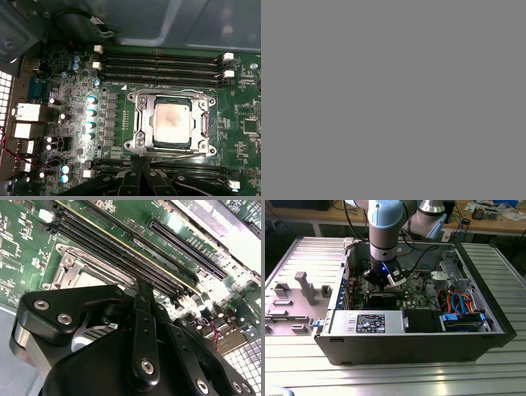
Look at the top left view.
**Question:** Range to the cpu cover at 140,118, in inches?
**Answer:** 7.1

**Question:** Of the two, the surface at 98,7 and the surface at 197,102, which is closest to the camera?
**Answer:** surface at 98,7

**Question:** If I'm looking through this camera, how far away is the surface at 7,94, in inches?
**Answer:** 5.9

